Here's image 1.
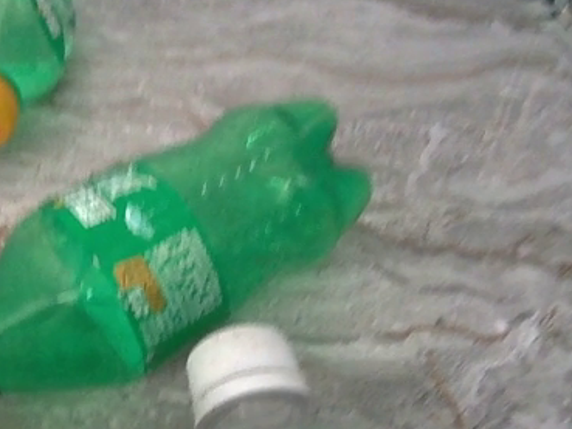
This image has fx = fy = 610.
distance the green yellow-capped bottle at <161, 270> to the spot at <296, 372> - 45 mm.
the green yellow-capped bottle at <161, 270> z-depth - 163 mm.
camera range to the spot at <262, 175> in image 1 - 191 mm.
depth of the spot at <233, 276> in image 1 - 179 mm.
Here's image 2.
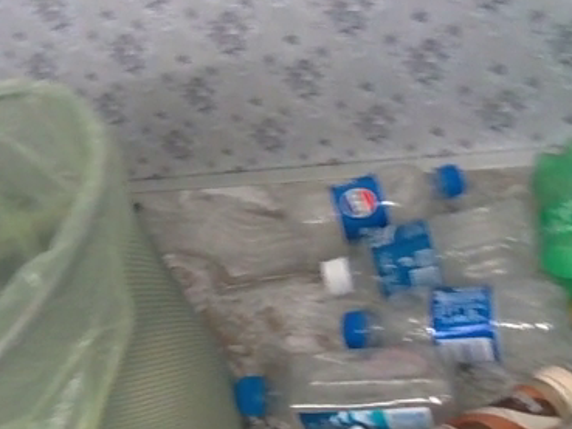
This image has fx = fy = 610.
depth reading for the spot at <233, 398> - 459 mm.
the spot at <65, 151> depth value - 392 mm.
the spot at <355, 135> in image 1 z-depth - 301 mm.
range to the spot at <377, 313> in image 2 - 479 mm.
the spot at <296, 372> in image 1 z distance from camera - 157 mm.
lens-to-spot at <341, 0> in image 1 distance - 402 mm.
